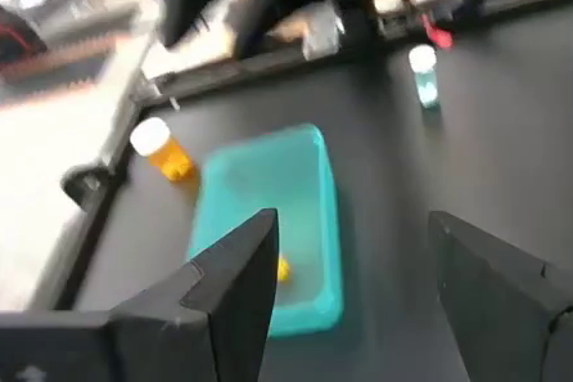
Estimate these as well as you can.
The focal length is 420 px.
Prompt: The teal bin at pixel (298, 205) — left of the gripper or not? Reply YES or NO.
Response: YES

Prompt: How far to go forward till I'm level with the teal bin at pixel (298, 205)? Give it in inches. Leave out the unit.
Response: 11.9

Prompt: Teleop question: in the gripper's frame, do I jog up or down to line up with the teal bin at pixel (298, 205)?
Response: down

